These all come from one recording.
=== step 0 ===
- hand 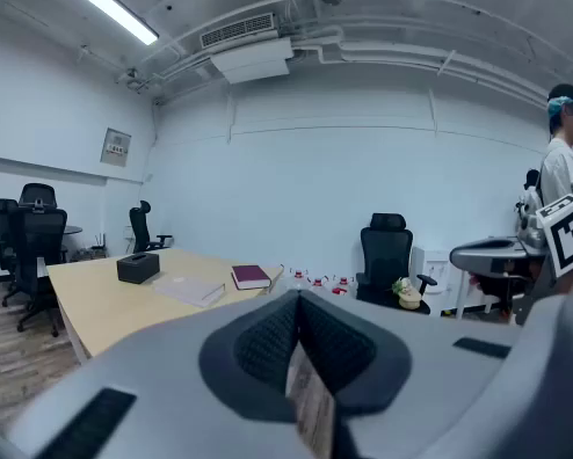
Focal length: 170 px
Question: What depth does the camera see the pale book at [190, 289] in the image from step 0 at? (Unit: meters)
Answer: 0.66 meters

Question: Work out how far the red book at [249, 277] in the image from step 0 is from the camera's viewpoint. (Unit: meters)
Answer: 0.83 meters

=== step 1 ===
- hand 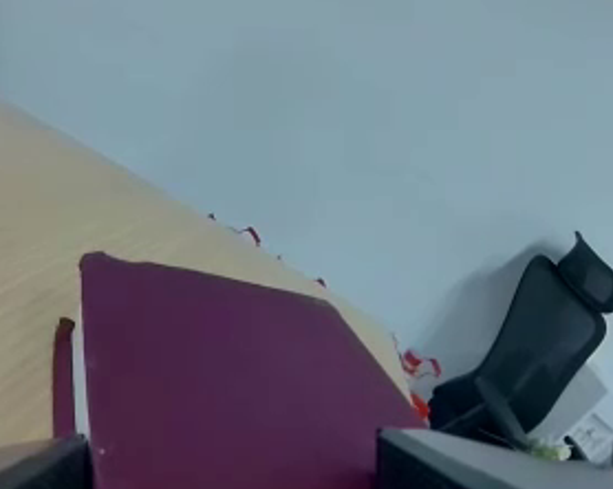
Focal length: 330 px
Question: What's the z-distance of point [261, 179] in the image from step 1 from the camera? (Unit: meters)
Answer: 1.15 meters

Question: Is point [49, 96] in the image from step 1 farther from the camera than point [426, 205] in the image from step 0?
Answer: no

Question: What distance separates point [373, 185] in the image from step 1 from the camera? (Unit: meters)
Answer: 1.13 meters

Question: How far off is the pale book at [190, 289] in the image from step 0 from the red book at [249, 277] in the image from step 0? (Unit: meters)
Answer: 0.27 meters

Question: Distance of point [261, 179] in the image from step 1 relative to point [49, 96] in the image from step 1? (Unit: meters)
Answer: 0.99 meters

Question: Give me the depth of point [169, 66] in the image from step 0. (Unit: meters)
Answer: 1.62 meters

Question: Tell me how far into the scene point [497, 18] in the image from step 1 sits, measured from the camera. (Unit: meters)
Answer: 0.96 meters

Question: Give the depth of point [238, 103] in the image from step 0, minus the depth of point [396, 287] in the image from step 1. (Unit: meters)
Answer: 0.81 meters

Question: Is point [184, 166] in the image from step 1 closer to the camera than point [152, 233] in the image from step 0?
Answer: yes

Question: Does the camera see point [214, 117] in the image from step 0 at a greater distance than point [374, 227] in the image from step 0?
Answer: yes

